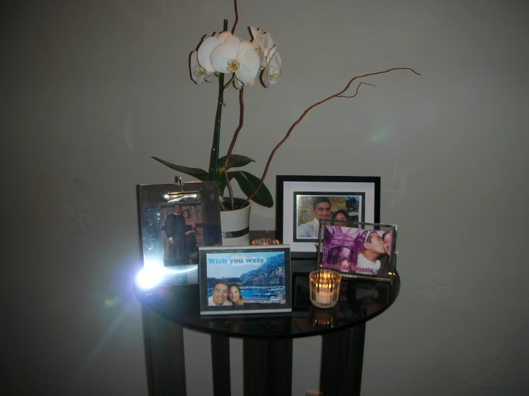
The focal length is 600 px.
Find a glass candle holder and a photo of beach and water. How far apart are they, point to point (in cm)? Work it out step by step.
Glass candle holder: at (324, 287), depth ≈ 119.0 cm
Photo of beach and water: at (245, 280), depth ≈ 117.8 cm
Difference across the image ≈ 15.8 cm
Depth difference = 119.0 - 117.8 = 1.2 cm
Straight-line distance = sqrt(difference across the image^2 + depth difference^2) = sqrt(15.8^2 + 1.2^2) = 15.8 cm
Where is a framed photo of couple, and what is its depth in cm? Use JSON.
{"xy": [321, 206], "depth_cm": 139.7}
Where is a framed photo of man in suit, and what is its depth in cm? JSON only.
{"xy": [178, 224], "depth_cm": 124.8}
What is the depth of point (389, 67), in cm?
144.8
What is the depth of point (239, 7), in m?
1.43
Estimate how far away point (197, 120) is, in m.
1.50
